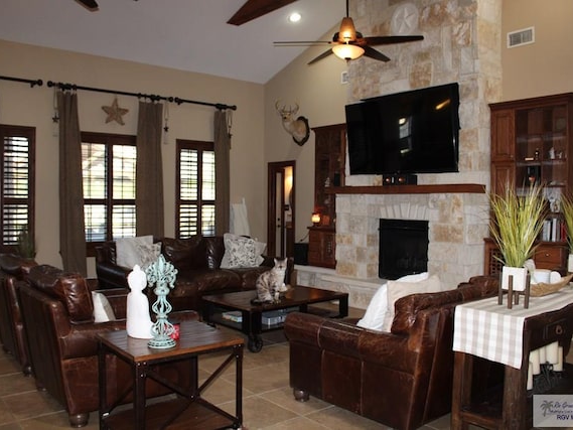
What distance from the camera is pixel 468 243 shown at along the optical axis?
6483mm

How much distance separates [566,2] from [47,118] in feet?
23.7

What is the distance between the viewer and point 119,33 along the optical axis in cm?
813

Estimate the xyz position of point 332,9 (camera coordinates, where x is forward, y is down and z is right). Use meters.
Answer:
(8.52, -3.32, 0.75)

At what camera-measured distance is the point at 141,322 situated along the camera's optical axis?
323 centimetres

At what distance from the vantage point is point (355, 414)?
372 centimetres

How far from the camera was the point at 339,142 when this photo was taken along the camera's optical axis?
863cm

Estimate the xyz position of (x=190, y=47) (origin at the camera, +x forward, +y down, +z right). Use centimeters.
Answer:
(892, -283, -162)

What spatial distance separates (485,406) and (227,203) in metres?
7.20

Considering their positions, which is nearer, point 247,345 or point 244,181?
point 247,345

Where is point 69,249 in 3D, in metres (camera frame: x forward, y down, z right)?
(8.05, 0.52, -3.31)

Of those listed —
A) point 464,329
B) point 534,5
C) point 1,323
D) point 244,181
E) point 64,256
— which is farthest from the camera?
point 244,181

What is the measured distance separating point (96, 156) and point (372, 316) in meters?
6.35

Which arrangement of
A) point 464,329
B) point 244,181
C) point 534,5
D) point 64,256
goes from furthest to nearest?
point 244,181, point 64,256, point 534,5, point 464,329

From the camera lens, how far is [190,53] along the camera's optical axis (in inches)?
357

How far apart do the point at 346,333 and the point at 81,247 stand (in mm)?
5842

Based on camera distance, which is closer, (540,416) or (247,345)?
(540,416)

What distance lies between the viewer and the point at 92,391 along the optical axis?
3.50 metres

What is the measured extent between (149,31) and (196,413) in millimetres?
6580

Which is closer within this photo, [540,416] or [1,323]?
[540,416]

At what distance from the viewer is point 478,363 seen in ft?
11.4

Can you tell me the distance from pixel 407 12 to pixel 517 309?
5196mm

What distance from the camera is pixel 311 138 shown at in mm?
9485
